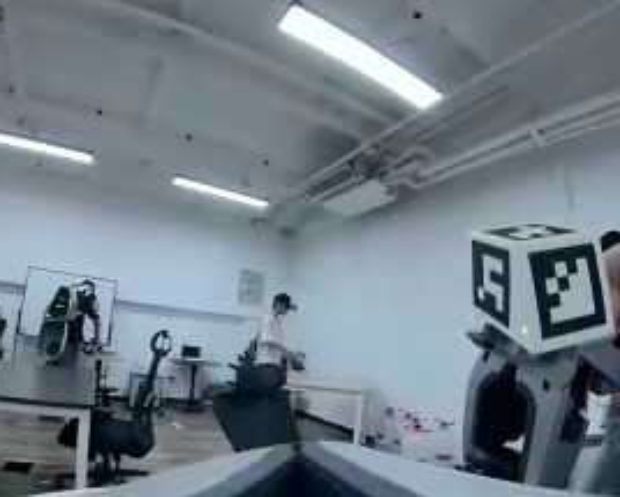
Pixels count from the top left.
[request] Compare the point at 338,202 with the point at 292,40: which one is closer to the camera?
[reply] point at 292,40
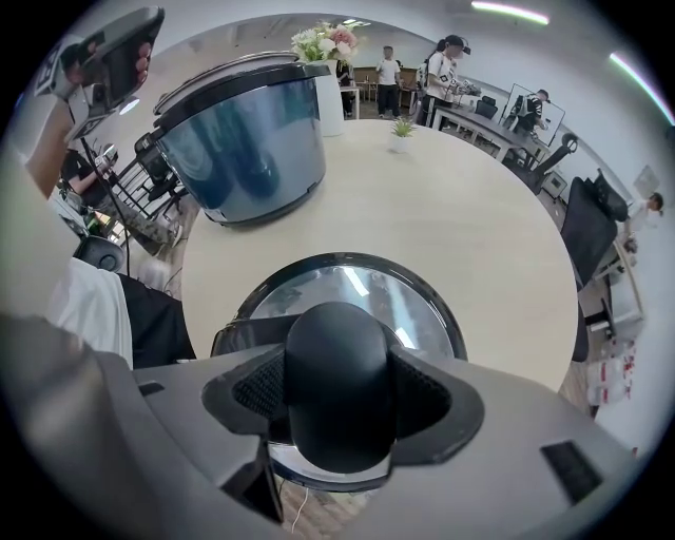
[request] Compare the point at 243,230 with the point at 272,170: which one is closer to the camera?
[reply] point at 272,170
